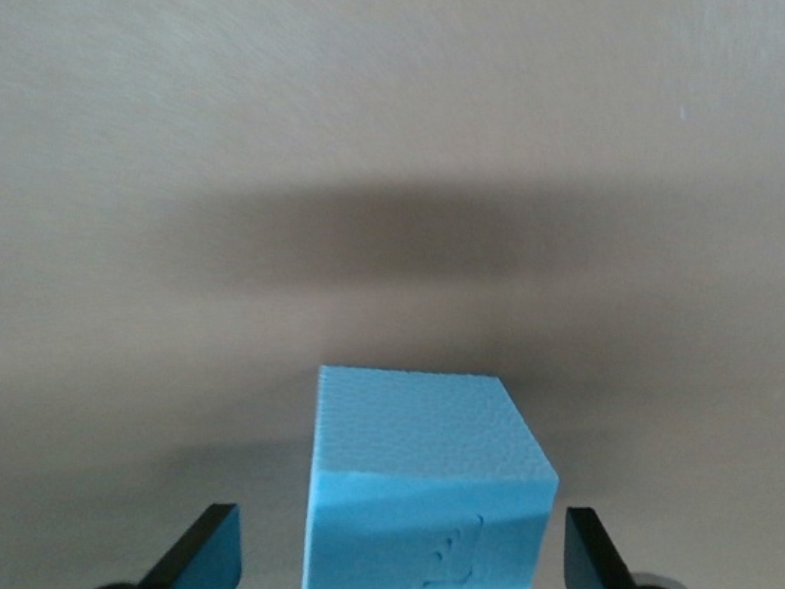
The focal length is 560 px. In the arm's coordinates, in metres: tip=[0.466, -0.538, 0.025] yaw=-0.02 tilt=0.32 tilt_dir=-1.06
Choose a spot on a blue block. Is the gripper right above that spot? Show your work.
Blue block: at (426, 510)
Where the gripper would land: (404, 518)
Offset right in the image: about 0.003 m
Offset up in the image: about 0.027 m
Image right, in the arm's axes = (cos(yaw), sin(yaw)) = (cos(-0.02), sin(-0.02)) = (1.000, -0.020)
Image up, in the arm's axes = (-sin(yaw), cos(yaw)) = (0.020, 1.000)
Move = offset right * image right + offset up * image up = 0.003 * (1.000, -0.020) + 0.027 * (0.020, 1.000) = (0.004, 0.027) m
Target = tip + move = (0.466, -0.538) + (0.004, 0.027) = (0.470, -0.511) m
Distance to move = sqrt(0.004^2 + 0.027^2) = 0.027 m
Lined up (within 0.02 m)? 0.027 >= 0.02, so no
